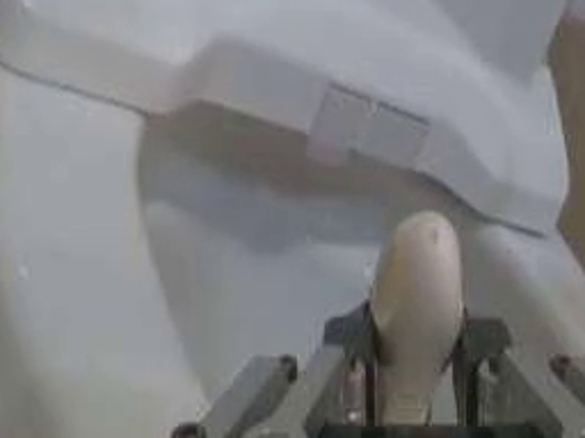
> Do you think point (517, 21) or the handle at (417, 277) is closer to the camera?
the handle at (417, 277)
